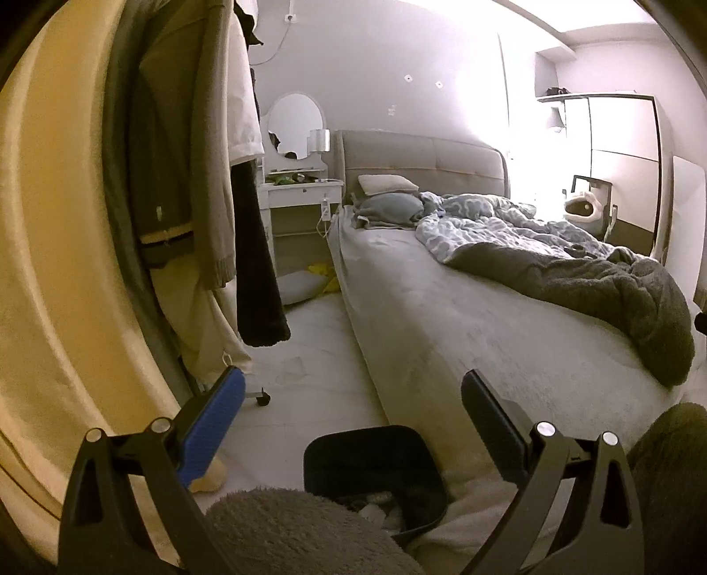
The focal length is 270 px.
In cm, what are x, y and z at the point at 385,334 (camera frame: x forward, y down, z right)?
(74.5, 11.6, 9.4)

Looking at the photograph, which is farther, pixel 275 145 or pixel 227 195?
pixel 275 145

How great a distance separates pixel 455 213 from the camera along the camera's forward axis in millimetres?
1614

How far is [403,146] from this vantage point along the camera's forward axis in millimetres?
1781

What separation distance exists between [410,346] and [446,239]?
51.6 centimetres

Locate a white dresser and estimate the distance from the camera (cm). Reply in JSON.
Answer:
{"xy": [301, 195], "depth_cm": 164.0}

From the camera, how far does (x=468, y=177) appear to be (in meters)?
1.907

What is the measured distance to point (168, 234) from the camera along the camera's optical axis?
387 millimetres

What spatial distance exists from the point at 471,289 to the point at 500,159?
6.684 feet

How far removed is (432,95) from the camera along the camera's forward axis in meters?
1.766

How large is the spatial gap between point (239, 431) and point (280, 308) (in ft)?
1.428

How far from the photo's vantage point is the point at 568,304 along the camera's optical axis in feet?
1.673

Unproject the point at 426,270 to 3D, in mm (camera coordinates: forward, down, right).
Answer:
(776, -66, 220)

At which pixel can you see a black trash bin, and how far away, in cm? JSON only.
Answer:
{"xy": [371, 460], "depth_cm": 47.4}

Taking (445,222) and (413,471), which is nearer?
(413,471)

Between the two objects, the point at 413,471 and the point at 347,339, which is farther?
the point at 347,339

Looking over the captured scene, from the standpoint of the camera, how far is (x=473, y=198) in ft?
5.160

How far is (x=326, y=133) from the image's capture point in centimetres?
160.4

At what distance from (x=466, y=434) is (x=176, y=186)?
23.59 inches

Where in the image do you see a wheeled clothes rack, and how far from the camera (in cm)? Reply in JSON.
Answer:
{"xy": [199, 177], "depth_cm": 34.7}
